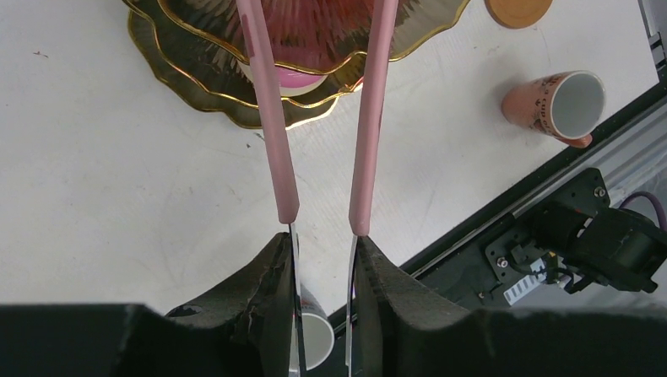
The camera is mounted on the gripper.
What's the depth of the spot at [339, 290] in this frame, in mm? The camera is 456 millimeters from the spot at [339, 290].
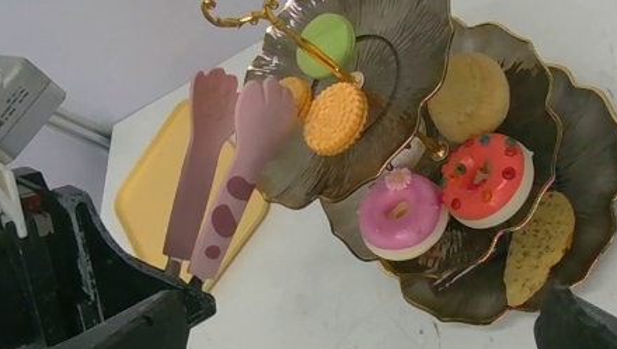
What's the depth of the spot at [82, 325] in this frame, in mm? The camera is 296 millimeters from the spot at [82, 325].
